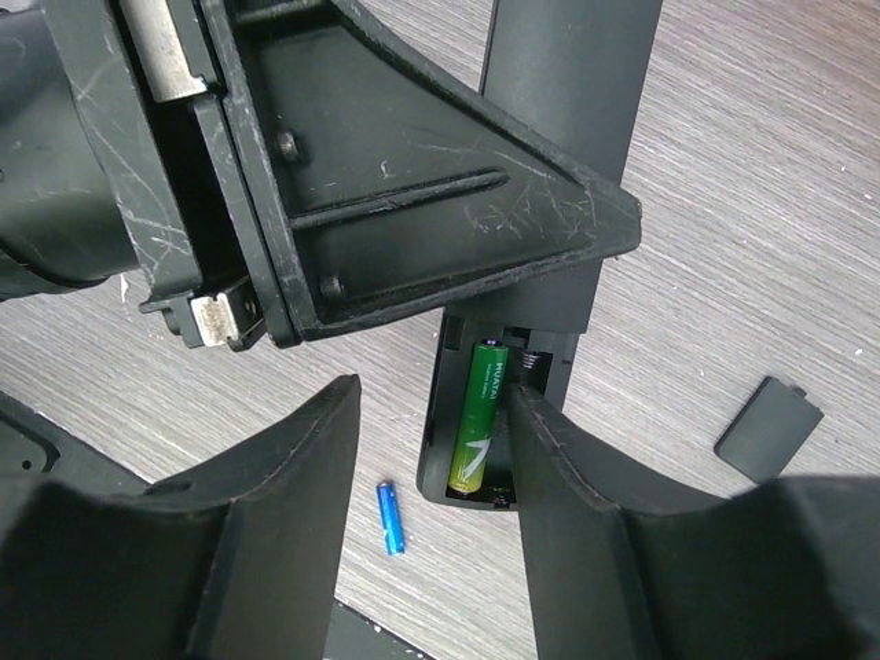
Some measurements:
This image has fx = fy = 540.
How far off are the gripper fingertips from the green battery @ (479, 420) in inches? Roughly 0.6 inches.
how much left or right till im lined up with the battery cover @ (767, 429)
Give it in inches. Right by 7.6 inches.
how far do I still have to push forward to be even with the blue battery @ (392, 517)
Give it in inches. Roughly 1.4 inches.
How distant is the remote control @ (550, 110) from the gripper fingertips in inches? Roughly 3.1 inches.
How far must the arm move sideways so the gripper is aligned with the blue battery @ (392, 517) in inches? Left by 1.1 inches.
